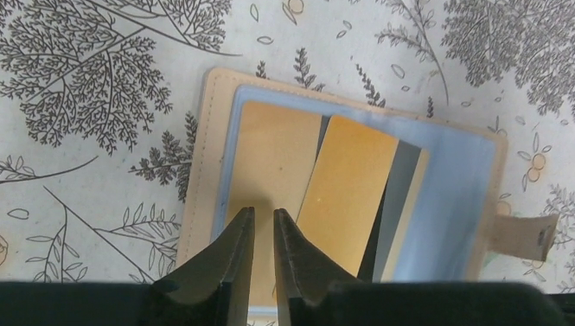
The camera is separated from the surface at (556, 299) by 15.2 centimeters.
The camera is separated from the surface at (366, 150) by 17.1 centimeters.
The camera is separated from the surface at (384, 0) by 17.8 centimeters.
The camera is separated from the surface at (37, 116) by 13.4 centimeters.
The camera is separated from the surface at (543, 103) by 21.4 centimeters.
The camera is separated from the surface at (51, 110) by 13.6 centimeters.
